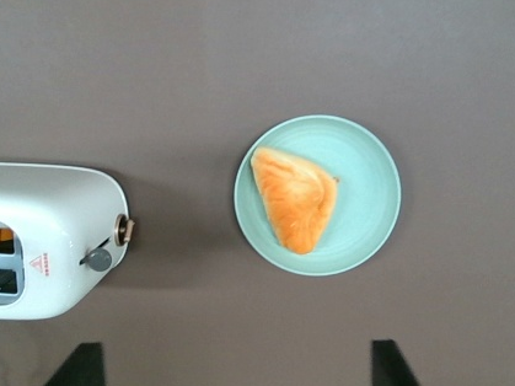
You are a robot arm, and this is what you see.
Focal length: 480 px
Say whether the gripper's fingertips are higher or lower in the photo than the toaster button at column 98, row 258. Lower
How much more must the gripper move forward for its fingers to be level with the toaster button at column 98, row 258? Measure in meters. About 0.314m
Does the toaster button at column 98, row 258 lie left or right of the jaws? Left
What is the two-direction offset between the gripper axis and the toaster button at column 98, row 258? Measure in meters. Left by 0.166m, down by 0.070m
